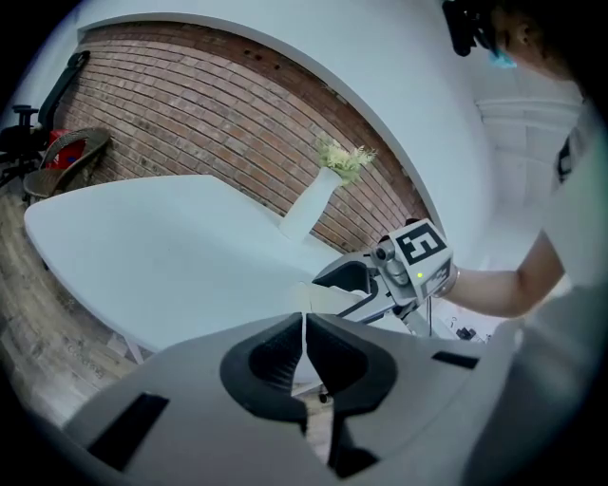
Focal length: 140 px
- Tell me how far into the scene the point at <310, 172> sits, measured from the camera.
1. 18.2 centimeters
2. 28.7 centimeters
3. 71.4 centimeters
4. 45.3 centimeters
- 3. 71.4 centimeters
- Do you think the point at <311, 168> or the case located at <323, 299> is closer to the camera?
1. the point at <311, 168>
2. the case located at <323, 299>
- 2. the case located at <323, 299>
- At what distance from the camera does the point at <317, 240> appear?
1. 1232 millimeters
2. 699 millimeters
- 2. 699 millimeters
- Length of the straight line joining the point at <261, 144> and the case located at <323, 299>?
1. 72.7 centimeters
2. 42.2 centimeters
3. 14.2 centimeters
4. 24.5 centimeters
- 1. 72.7 centimeters
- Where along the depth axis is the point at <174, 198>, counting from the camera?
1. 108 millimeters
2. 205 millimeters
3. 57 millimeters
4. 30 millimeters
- 2. 205 millimeters
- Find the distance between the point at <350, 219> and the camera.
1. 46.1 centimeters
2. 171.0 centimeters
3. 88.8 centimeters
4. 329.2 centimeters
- 3. 88.8 centimeters
